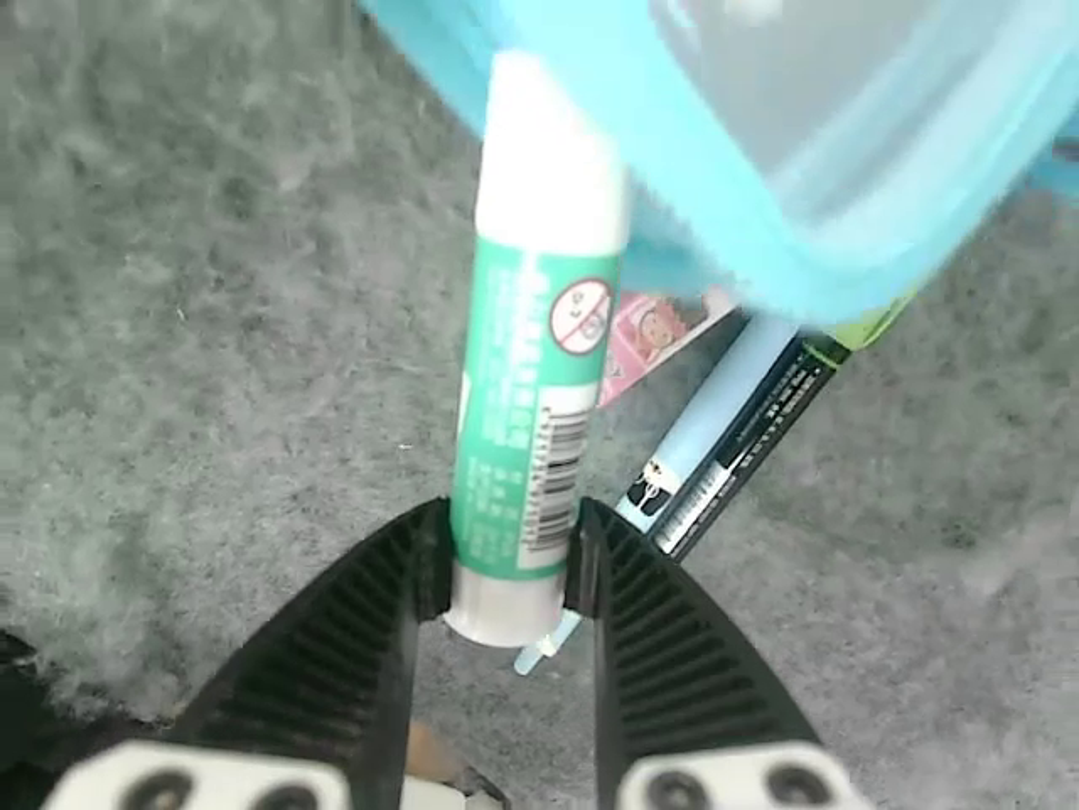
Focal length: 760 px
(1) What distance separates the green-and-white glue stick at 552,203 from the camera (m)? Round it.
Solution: 0.10
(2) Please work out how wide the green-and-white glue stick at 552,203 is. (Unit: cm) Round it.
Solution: 2
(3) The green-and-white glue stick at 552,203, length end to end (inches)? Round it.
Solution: 3
